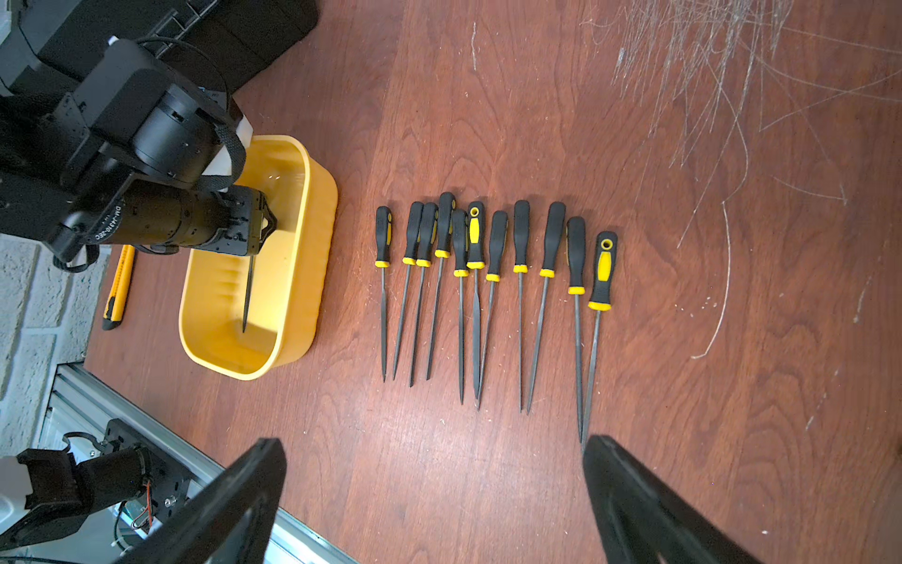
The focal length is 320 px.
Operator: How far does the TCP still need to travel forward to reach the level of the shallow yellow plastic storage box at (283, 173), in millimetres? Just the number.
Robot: 358
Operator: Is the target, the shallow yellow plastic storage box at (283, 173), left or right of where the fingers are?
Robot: left
